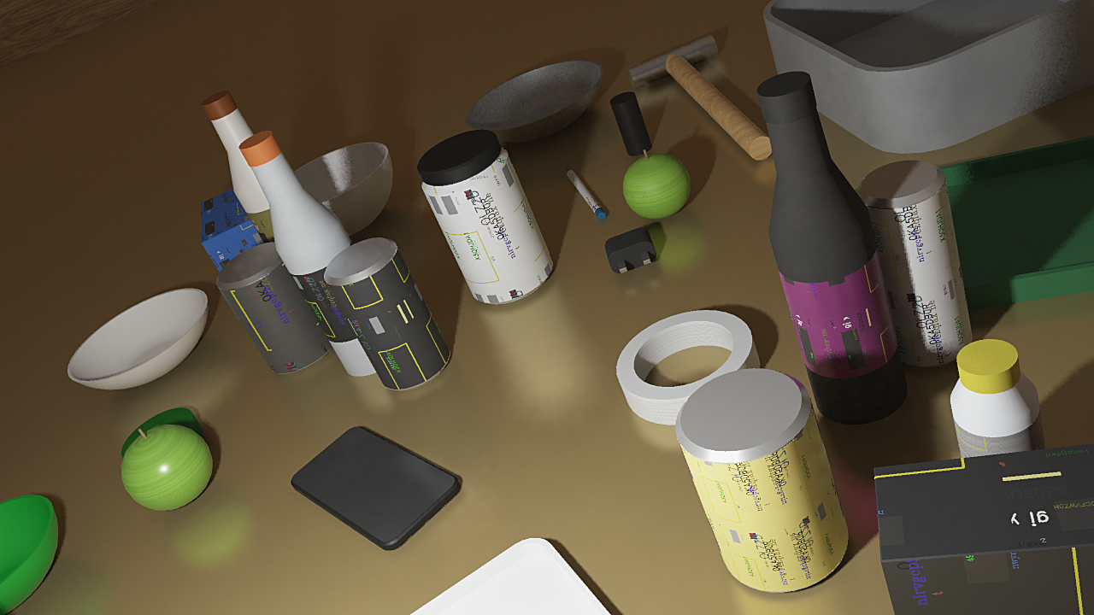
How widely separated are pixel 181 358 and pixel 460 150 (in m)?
0.394

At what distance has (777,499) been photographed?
0.537m

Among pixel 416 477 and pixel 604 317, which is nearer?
pixel 416 477

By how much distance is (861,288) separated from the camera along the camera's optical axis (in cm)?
61.2

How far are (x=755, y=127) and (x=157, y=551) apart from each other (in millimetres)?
667

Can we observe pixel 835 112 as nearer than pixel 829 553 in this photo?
No

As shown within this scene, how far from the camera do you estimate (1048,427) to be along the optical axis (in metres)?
0.610

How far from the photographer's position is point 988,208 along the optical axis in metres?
0.804

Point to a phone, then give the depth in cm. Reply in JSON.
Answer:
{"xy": [375, 487], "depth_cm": 78.0}

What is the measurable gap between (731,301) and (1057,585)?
1.270ft

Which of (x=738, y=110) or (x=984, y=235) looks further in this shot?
(x=738, y=110)

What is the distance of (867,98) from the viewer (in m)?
0.919

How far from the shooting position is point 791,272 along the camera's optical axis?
24.32 inches

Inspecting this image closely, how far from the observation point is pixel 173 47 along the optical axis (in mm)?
2578

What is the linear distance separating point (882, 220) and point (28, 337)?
1.105 metres

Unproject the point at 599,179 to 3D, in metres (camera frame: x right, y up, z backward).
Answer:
(0.056, 0.137, -1.099)

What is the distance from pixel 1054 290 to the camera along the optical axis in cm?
69.7

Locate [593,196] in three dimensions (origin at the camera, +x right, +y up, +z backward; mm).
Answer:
(49, 115, -1071)

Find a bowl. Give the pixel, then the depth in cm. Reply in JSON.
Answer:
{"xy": [537, 101], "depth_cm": 133.0}
